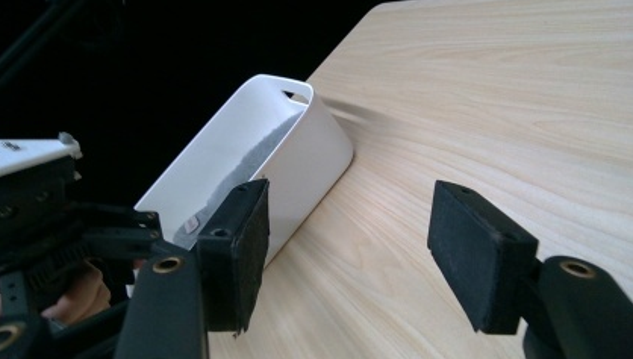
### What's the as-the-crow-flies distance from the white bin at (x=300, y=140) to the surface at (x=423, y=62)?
approx. 20.5 centimeters

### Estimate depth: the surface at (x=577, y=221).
approx. 21.2 centimeters

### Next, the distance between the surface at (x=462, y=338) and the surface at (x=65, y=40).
approx. 106.1 centimeters

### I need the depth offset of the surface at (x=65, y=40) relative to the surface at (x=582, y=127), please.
approx. 58.6 centimeters

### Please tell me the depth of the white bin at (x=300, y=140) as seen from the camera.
approx. 31.8 centimeters

